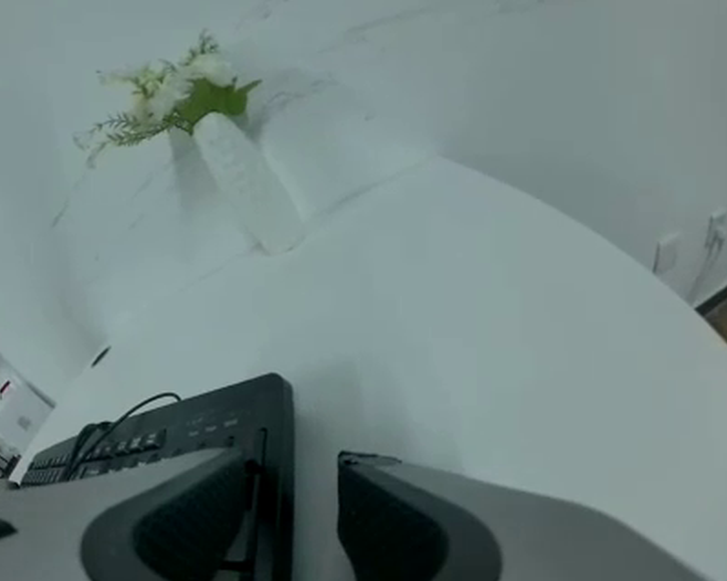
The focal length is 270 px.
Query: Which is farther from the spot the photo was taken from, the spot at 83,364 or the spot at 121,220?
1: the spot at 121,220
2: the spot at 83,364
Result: 2
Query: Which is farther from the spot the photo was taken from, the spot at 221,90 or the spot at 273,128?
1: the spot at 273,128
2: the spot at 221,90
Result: 1
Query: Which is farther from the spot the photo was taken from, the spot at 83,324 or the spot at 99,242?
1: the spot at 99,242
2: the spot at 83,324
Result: 2
